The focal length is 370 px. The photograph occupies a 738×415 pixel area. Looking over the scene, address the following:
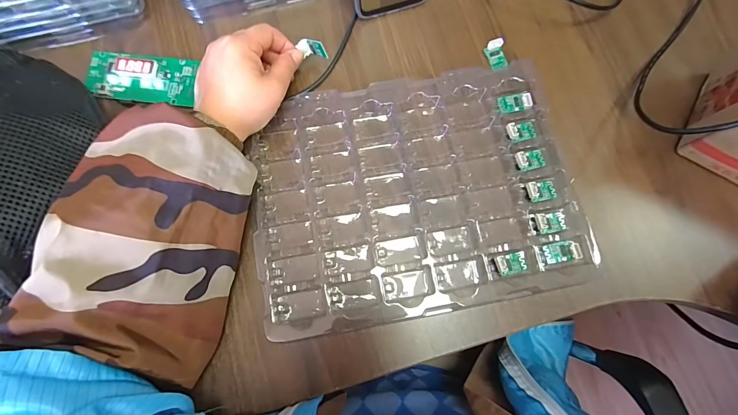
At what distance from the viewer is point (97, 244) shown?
24.1cm

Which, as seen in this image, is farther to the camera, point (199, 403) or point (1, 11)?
point (1, 11)

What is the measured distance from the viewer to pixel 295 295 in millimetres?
307

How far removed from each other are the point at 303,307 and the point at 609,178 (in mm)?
302

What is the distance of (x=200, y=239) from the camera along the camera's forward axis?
0.27m

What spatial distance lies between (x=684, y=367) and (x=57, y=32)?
4.850 ft

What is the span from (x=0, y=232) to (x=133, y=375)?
0.13 m

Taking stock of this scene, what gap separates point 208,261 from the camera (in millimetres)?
276

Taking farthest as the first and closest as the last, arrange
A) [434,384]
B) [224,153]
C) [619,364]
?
[619,364], [434,384], [224,153]

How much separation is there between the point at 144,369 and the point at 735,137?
47.8cm

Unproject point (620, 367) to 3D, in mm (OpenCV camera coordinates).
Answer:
(293, 186, 429)

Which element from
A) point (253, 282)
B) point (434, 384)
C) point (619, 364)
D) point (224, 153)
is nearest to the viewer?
point (224, 153)

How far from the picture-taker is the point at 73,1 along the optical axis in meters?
0.33

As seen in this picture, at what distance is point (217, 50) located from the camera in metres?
0.29

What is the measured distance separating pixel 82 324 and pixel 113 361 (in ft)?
0.10

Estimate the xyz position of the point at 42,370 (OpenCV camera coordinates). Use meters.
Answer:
(-0.190, 0.095, 0.215)

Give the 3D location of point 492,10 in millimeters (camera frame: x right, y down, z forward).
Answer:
(129, -205, 383)

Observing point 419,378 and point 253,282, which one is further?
point 419,378

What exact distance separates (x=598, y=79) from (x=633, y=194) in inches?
4.67

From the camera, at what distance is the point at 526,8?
15.06 inches

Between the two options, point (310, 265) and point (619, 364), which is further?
point (619, 364)

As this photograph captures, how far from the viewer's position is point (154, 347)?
253 millimetres

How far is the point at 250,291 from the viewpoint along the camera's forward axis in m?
0.31
